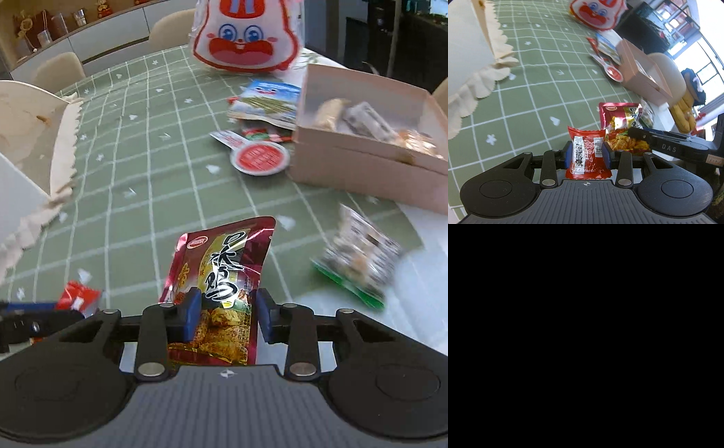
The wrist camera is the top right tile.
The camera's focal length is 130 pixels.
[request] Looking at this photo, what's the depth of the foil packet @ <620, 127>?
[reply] 8.7 inches
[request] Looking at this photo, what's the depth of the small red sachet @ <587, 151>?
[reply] 5.4 inches
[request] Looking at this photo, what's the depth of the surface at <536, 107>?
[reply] 7.5 inches
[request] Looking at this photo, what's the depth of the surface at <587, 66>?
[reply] 12.1 inches
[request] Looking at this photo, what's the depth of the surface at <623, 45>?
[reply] 15.3 inches
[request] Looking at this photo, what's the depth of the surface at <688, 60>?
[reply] 118.4 inches
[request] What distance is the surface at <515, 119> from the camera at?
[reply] 6.5 inches
